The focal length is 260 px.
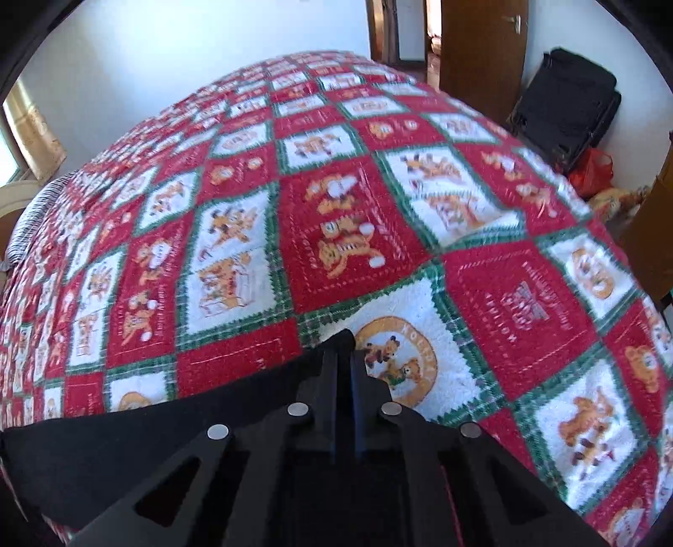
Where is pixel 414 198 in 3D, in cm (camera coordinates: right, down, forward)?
(6.4, -6.3, 20.3)

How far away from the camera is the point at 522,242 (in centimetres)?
16.2

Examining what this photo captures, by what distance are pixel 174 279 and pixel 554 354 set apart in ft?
0.954

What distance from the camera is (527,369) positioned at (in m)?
0.108

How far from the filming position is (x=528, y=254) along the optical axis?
0.508 ft

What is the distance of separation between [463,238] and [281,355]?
0.142 metres

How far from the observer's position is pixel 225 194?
248 mm

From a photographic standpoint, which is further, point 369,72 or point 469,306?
point 369,72

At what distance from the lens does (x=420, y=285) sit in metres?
0.150

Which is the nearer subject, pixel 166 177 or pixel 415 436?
pixel 415 436

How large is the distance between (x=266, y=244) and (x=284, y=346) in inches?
3.43

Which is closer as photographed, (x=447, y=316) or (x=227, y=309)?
(x=447, y=316)

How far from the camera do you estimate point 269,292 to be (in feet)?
0.574

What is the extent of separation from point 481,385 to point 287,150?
29.6cm

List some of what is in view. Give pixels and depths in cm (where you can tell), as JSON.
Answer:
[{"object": "black folded chair", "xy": [564, 109]}, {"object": "pants", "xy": [168, 445], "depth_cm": 11.5}, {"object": "red bag", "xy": [591, 172]}]

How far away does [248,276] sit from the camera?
0.186m

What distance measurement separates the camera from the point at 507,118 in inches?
55.05

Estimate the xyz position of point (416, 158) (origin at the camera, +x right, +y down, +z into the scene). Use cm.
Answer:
(8.0, -11.7, 23.6)
